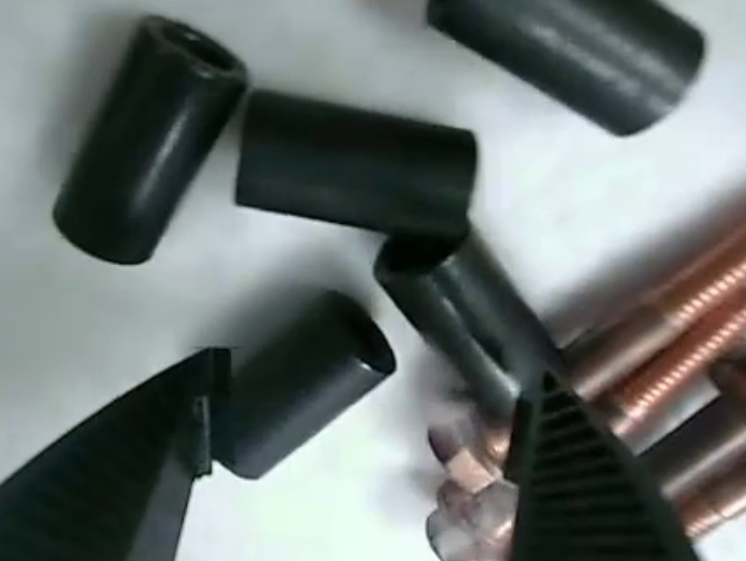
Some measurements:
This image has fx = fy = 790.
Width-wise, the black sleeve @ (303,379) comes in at 1.8cm.
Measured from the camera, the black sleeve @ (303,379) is 13.2cm away.
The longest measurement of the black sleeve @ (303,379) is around 3.4cm.
